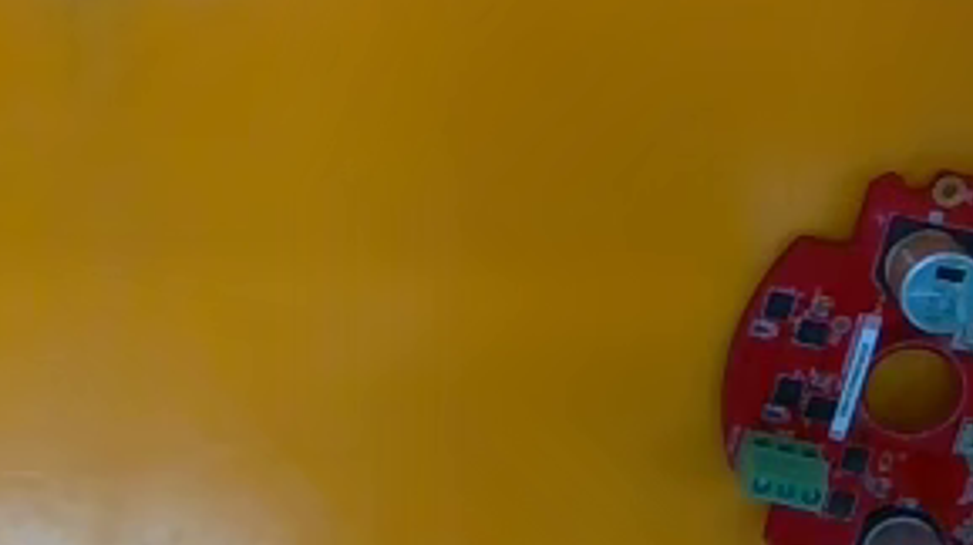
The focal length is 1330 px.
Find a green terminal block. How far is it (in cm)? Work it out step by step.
Position in the image: (765, 465)
Edge pixels: (739, 464), (825, 479)
Size in the image = √((825 − 739)² + (479 − 464)²) = 87 px
Actual size ≈ 1.8 cm
Depth = focal length × actual size / size in the image = 1330 × 1.8 / 87 = 27.5 cm
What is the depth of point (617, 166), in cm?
26.0
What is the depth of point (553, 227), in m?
0.263
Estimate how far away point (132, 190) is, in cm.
25.9
